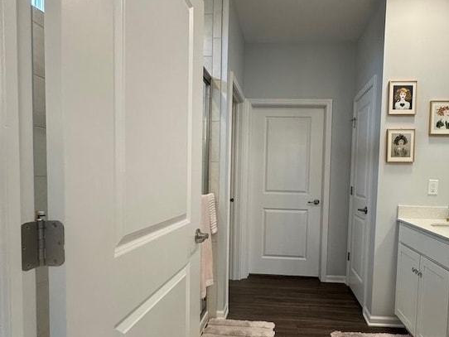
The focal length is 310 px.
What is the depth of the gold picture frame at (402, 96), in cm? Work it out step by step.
Edge pixels: (402, 81), (402, 115)
Real span ≈ 26.5 cm
Span in the image = 115 - 81 = 34 px
Depth = focal length × real span / span in the image = 310 × 26.5 / 34 = 241.6 cm
